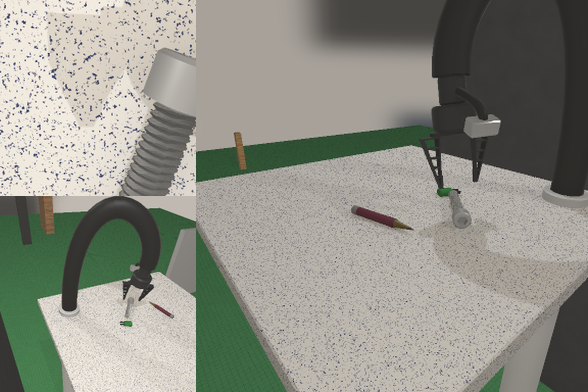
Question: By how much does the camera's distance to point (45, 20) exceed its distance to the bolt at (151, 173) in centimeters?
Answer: 2.4 centimetres

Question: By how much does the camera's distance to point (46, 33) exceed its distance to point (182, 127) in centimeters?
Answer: 2.8 centimetres

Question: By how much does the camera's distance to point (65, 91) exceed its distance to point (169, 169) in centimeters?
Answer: 2.6 centimetres

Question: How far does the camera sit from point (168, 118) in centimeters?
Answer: 13.8 centimetres

